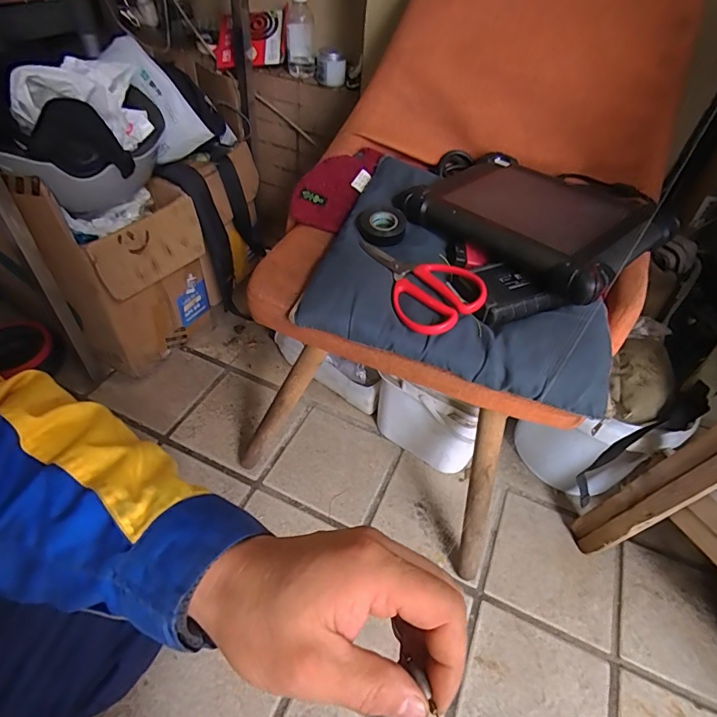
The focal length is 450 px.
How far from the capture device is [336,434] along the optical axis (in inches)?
35.93

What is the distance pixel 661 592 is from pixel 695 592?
0.062 m

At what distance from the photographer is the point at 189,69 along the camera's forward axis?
3.425ft

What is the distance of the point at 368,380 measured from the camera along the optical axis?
904mm

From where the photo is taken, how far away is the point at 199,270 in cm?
97.0

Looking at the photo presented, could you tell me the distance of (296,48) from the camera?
0.947m

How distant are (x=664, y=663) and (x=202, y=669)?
682mm

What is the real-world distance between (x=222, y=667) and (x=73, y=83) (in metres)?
0.838

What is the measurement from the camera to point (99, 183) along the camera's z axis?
68.9 cm

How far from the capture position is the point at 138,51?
72.5 centimetres

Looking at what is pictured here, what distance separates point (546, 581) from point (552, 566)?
0.030m

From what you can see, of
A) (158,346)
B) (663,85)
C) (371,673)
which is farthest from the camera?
(158,346)

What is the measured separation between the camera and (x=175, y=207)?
83.3 cm

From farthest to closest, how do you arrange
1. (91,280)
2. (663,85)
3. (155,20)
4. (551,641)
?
(155,20) → (91,280) → (551,641) → (663,85)

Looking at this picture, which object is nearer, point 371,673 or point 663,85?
point 371,673

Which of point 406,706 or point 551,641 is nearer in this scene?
point 406,706

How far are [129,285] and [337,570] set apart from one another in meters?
0.735

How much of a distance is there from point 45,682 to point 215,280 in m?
0.817

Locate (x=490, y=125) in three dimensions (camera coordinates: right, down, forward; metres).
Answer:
(0.210, -0.371, 0.713)

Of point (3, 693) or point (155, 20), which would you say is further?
point (155, 20)

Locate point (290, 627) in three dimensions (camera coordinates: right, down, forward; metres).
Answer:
(-0.031, 0.124, 0.206)

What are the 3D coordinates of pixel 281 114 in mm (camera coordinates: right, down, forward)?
(-177, -562, 1033)

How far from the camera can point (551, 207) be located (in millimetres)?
581
